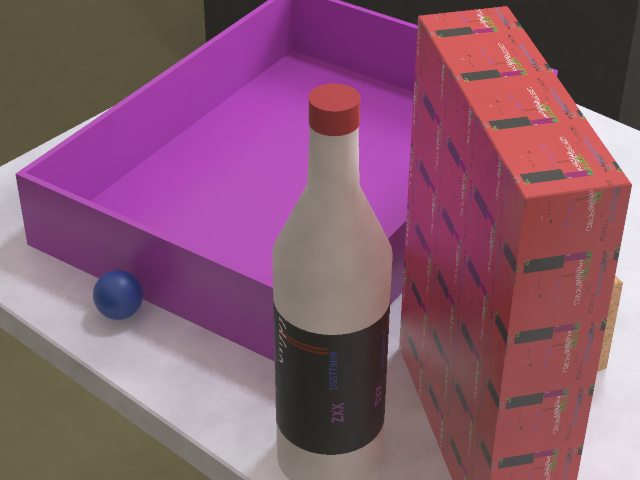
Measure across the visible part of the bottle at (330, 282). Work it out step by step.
Real size ≈ 7.3 cm
Opposite edges: (273, 282), (390, 282)
Size in the image = 390 - 273 = 117 px
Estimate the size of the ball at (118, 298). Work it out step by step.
Real size ≈ 3.9 cm
Opposite edges: (118, 270), (118, 319)
Size in the image = 319 - 270 = 49 px
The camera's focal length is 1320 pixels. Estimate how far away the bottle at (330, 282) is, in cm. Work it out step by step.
Depth = focal length × real size / size in the image = 1320 × 7.3 / 117 = 82.4 cm
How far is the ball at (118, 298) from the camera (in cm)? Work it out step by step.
Depth = focal length × real size / size in the image = 1320 × 3.9 / 49 = 105.1 cm
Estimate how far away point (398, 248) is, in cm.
105.1
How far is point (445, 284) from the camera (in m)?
0.879
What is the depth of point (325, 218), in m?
0.795
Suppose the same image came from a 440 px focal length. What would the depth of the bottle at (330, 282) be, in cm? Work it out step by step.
Depth = focal length × real size / size in the image = 440 × 7.3 / 117 = 27.5 cm
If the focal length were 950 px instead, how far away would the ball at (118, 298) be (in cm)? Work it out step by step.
Depth = focal length × real size / size in the image = 950 × 3.9 / 49 = 75.6 cm
